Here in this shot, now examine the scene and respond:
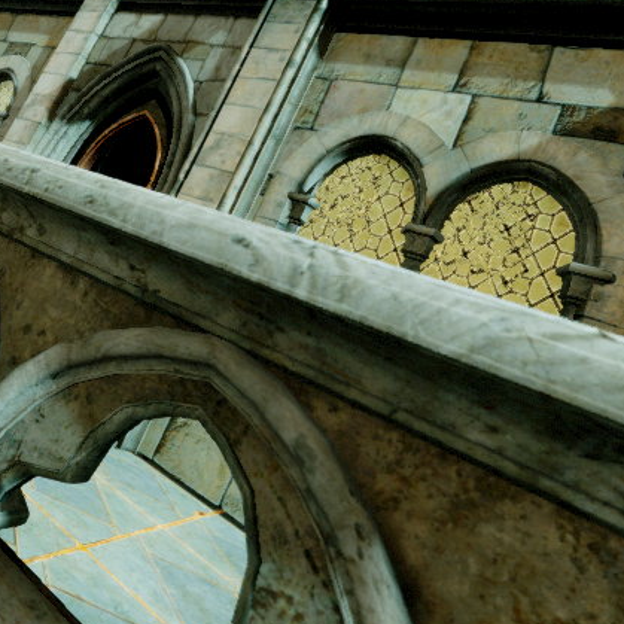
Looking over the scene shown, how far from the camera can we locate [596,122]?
10.2 ft

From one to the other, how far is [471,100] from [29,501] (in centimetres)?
360

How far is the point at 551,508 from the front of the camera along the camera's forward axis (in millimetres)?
694

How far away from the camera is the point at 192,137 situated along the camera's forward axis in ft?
12.8

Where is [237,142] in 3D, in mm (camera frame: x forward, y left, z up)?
(3706, 613, 1392)

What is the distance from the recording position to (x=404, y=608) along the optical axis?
0.70 m

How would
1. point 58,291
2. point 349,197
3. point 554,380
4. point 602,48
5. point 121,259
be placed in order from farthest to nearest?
point 349,197
point 602,48
point 58,291
point 121,259
point 554,380

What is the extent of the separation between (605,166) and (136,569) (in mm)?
3328

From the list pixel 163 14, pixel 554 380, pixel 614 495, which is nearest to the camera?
pixel 554 380

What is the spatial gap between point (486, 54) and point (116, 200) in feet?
11.3

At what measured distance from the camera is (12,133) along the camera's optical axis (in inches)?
182

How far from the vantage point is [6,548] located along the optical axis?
148 centimetres

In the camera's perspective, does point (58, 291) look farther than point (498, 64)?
No

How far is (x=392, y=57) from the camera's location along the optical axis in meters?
3.64

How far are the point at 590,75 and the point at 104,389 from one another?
3571mm

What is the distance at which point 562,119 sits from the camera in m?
3.16

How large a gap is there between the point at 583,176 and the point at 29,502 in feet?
11.5

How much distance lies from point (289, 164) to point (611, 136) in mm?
2094

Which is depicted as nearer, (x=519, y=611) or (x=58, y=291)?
(x=519, y=611)

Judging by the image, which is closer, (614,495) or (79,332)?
(614,495)

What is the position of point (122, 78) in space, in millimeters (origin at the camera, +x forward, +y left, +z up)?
(4453, 1949, 2409)

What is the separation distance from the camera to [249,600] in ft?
2.53

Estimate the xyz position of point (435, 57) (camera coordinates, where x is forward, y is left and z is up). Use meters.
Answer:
(3.53, -0.93, 1.94)
